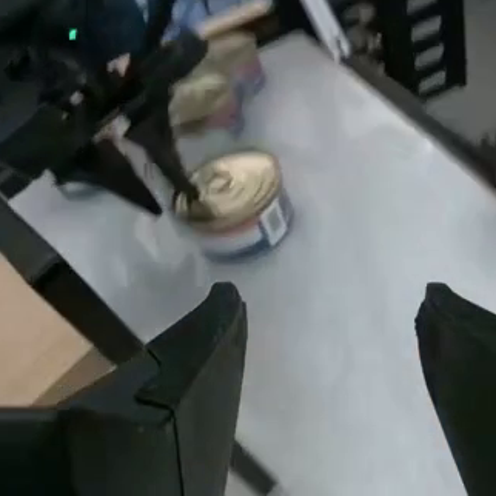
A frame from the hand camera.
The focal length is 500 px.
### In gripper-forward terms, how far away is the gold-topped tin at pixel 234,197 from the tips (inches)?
10.2

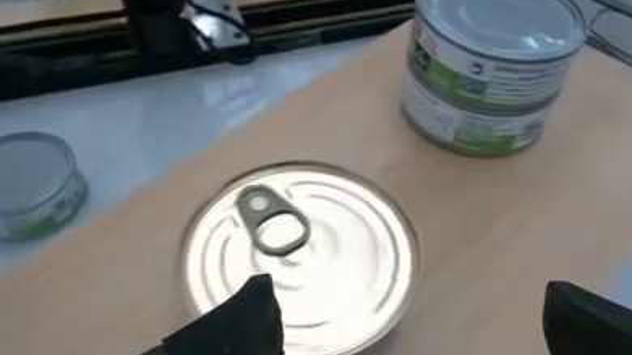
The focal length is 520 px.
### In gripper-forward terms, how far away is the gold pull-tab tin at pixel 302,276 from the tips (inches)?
2.5

